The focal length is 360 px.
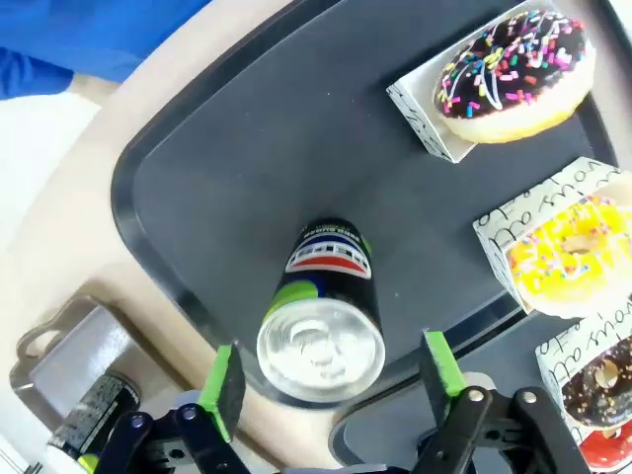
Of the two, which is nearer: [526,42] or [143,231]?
[526,42]

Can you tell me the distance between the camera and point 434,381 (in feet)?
0.37

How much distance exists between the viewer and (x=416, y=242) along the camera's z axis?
9.47 inches

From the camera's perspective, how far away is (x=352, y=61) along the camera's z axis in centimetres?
19.8

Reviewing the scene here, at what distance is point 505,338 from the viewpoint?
26.9 cm

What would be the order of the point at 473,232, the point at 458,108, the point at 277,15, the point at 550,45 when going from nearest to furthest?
the point at 550,45
the point at 458,108
the point at 277,15
the point at 473,232

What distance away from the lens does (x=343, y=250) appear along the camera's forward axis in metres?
0.18

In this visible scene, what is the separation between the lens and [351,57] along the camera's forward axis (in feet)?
0.64

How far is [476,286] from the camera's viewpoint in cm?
25.2

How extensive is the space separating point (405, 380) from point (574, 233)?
183mm

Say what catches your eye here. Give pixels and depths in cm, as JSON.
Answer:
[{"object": "chocolate sprinkled donut", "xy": [513, 74], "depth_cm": 11.9}]

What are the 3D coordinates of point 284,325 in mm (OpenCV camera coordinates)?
(-15, 28, 141)

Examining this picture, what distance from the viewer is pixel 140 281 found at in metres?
0.26

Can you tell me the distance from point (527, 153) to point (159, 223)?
26.8cm

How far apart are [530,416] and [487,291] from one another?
0.19m

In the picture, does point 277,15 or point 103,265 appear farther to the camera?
point 103,265

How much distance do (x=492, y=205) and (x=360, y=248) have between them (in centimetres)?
10.3

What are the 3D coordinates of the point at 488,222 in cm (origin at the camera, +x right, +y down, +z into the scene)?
(11.1, -2.2, 22.1)
